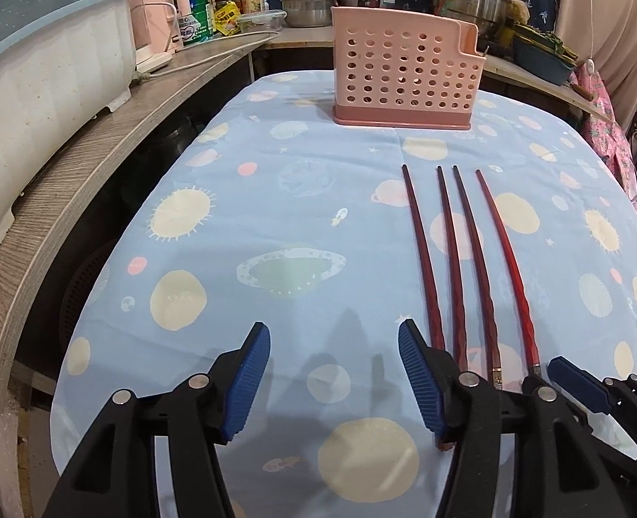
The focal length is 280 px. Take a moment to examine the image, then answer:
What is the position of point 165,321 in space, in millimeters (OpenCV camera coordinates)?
(-108, 44, 173)

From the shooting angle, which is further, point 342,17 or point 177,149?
point 177,149

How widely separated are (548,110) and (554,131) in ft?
1.528

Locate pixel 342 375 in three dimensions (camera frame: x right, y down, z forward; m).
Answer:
(0.013, 0.067, 0.151)

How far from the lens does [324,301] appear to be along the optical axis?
17.9 cm

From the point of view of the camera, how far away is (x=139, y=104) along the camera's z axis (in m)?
0.272

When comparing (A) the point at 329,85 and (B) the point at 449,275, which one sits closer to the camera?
(B) the point at 449,275

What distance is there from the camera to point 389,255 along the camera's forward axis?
19.6cm

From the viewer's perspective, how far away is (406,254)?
19.5 centimetres

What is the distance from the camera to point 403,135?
288 millimetres

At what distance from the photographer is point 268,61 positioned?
0.647 meters

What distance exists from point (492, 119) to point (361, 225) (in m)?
0.324

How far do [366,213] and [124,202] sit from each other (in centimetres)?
55.5

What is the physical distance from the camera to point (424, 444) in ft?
0.401

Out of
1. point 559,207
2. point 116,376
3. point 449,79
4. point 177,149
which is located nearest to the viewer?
point 116,376

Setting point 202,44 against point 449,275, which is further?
point 202,44

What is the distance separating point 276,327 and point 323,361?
0.119 ft

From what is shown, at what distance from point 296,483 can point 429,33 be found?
391 mm

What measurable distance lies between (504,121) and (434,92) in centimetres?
16.8

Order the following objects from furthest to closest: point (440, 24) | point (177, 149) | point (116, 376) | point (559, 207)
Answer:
1. point (177, 149)
2. point (559, 207)
3. point (440, 24)
4. point (116, 376)

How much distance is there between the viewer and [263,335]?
11.5 cm

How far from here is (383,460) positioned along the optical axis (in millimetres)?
120

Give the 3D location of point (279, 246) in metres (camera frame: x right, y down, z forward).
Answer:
(-0.028, -0.009, 0.205)
